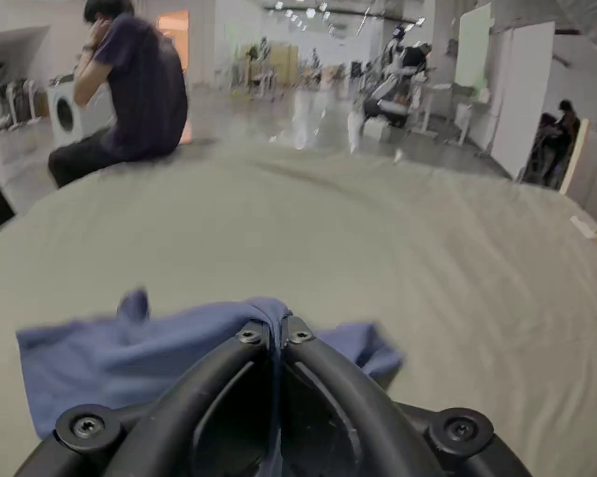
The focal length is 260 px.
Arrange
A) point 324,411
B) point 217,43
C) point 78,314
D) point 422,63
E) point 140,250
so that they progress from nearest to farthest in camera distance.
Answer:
point 324,411
point 78,314
point 140,250
point 422,63
point 217,43

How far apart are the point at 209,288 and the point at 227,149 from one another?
0.673 meters

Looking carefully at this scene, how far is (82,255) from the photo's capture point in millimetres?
399

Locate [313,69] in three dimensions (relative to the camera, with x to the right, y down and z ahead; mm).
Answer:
(450, -4184, 5694)

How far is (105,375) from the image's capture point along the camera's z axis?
206 millimetres

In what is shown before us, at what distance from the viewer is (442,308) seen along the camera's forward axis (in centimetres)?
38.9

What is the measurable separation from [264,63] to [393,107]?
12.028ft

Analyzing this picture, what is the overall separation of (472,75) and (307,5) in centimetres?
439.4

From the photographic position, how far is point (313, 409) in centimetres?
7.6

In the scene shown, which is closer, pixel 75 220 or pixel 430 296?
pixel 430 296

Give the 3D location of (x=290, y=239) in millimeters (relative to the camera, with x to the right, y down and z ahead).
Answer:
(-16, 2, 512)

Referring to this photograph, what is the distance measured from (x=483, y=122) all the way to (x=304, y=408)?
4.736 metres

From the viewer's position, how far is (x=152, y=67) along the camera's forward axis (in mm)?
610

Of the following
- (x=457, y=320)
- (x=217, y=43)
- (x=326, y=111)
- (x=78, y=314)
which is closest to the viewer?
(x=78, y=314)

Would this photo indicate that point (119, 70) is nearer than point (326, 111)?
Yes

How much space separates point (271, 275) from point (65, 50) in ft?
22.927

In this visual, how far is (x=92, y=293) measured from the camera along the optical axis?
33.9 centimetres

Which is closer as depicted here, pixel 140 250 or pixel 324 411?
pixel 324 411

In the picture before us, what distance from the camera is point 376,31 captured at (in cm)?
500.2

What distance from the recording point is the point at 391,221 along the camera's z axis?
23.37 inches

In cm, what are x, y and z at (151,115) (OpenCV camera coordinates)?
(-47.9, -39.1, 70.8)

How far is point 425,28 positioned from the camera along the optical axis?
477.8cm

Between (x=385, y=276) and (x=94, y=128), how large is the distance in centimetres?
251.6
